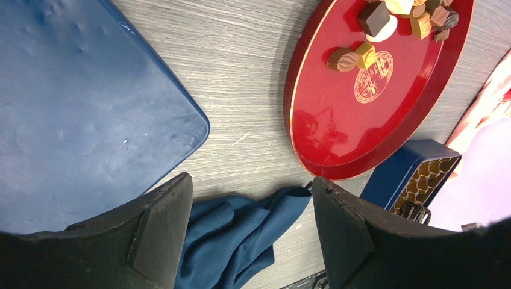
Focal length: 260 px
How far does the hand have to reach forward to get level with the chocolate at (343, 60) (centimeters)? 16.7 cm.
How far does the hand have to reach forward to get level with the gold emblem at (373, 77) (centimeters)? 20.6 cm.
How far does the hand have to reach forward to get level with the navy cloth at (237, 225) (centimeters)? 4.6 cm.
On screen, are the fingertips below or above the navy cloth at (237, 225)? Above.
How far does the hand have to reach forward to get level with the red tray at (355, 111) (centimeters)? 18.7 cm.
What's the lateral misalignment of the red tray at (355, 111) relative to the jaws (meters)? Right: 0.143 m.
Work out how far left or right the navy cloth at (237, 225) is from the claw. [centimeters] Left: 2.0 cm.
